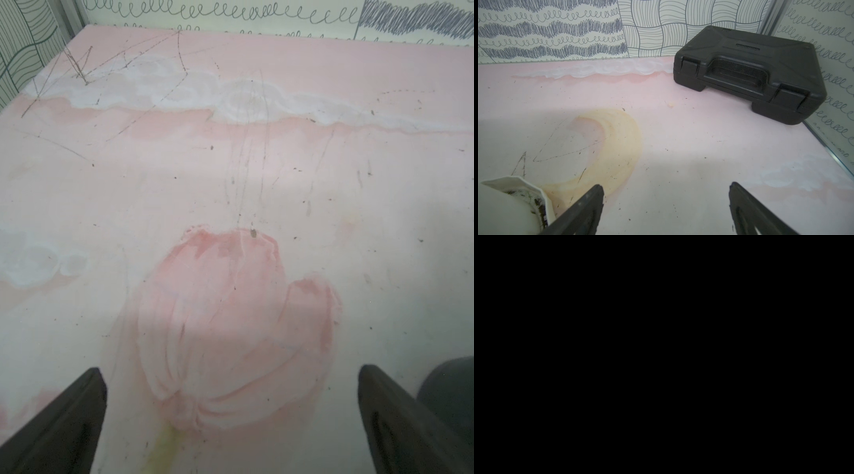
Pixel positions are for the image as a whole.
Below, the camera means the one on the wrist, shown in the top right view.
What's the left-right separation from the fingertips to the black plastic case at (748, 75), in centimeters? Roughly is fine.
right 14 cm

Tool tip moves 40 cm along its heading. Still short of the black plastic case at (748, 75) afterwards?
no

